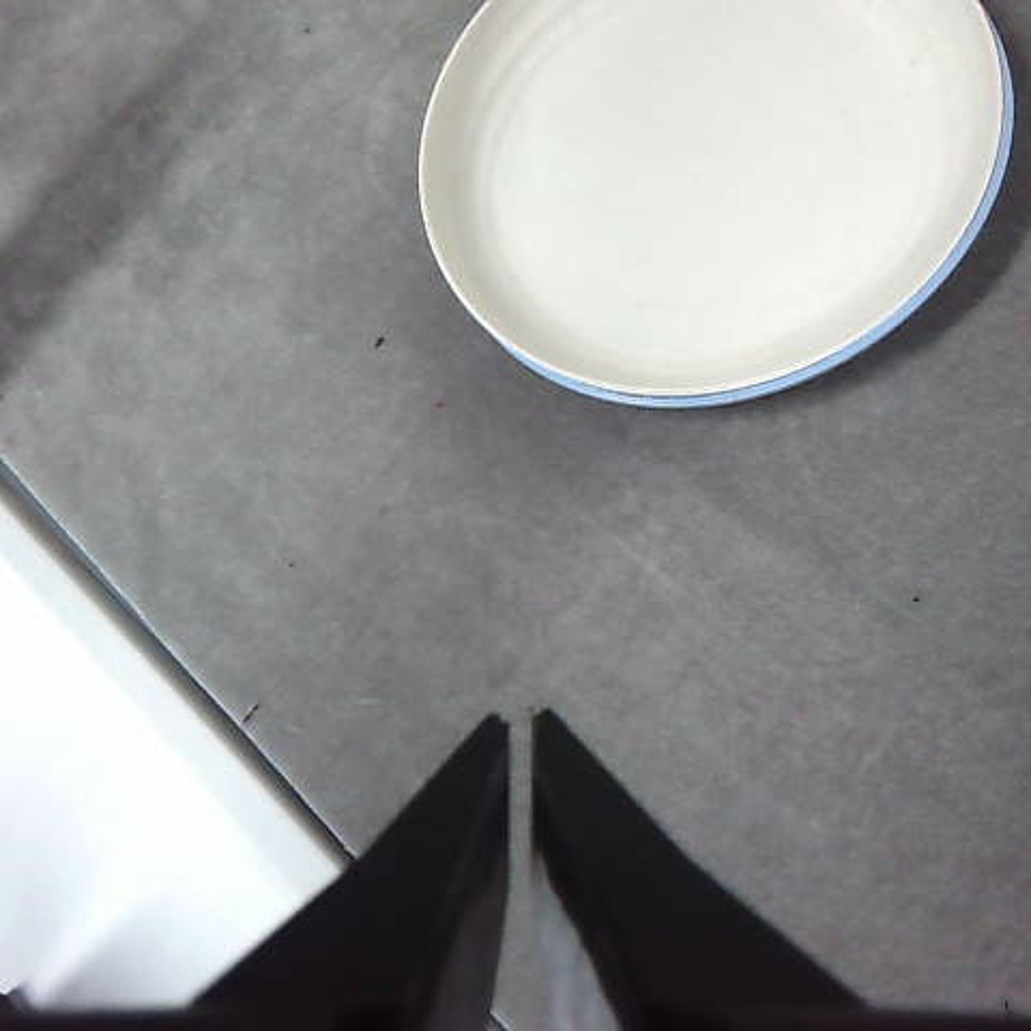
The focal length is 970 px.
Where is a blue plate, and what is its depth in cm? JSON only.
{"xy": [980, 202], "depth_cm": 30.3}
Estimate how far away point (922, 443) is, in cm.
31.3
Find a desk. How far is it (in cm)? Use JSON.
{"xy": [714, 626], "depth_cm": 32.2}
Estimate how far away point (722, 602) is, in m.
0.323
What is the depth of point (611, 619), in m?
0.335
